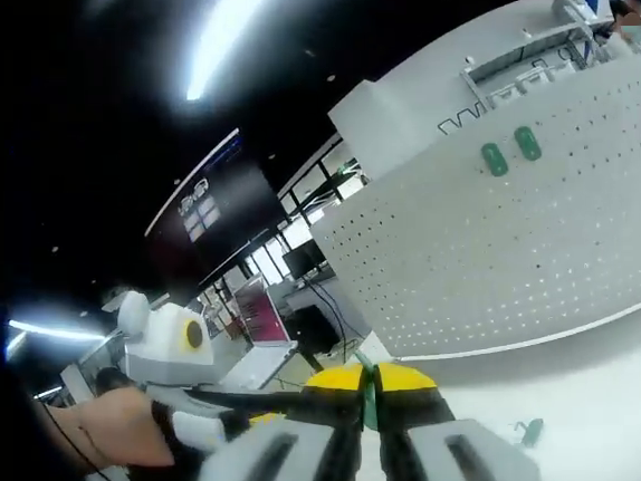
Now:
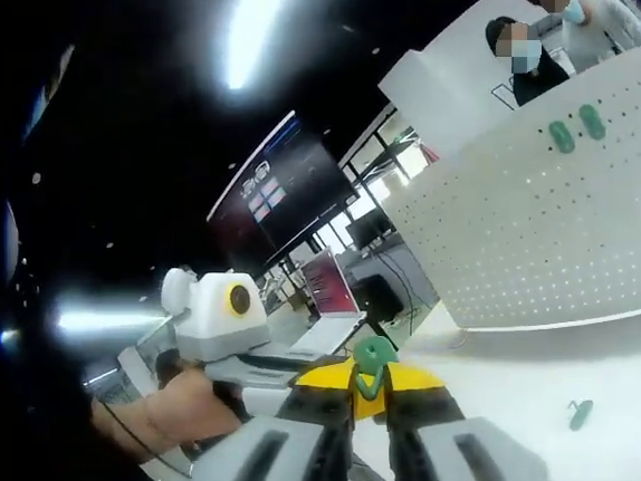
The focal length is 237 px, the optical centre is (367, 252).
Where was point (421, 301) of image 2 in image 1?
[356, 333]
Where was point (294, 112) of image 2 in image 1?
[238, 130]
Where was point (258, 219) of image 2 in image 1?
[193, 238]
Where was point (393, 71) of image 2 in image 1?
[344, 100]
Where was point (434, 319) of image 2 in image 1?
[368, 349]
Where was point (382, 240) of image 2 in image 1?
[318, 271]
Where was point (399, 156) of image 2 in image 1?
[340, 187]
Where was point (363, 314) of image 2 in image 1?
[294, 343]
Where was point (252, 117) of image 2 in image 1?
[202, 134]
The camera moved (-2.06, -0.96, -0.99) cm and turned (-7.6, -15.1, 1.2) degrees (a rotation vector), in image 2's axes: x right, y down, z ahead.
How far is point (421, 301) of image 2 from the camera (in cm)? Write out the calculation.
Same point in image 1: (356, 333)
Lens distortion: small
With the camera's turn undone = (356, 333) rotated by (7.6, 15.1, -1.2) degrees = (420, 300)
Parallax in x = 420 - 421 = -1 px, too small to triangulate
Depth by eye: about 269.3 cm
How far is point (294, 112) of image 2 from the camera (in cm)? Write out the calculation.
Same point in image 1: (238, 130)
Lens distortion: too large to triangulate
Depth by eye: about 60.2 cm
